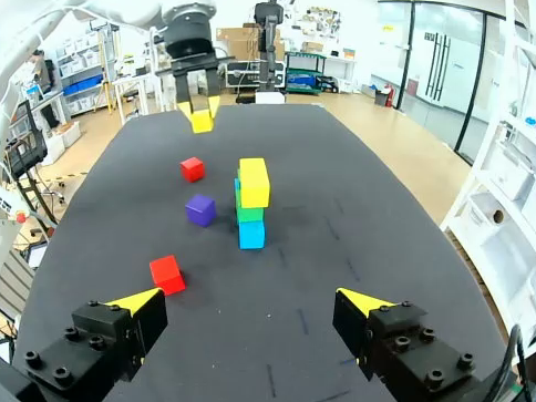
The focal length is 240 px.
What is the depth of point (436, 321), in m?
0.206
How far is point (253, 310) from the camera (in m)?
0.235
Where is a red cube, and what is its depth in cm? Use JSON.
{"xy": [164, 268], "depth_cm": 23.5}
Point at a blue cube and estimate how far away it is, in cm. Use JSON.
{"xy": [253, 232], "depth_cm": 28.6}
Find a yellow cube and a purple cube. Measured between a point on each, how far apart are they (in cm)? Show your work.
Yellow cube: pixel (253, 168), depth ≈ 27.5 cm
Purple cube: pixel (201, 207), depth ≈ 31.1 cm
Offset in the image plane ≈ 8.4 cm
Depth offset = 31.1 - 27.5 = 3.6 cm
Distance = sqrt(offset in the image plane^2 + depth offset^2) = sqrt(8.4^2 + 3.6^2) = 9.1 cm
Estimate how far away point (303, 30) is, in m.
3.409
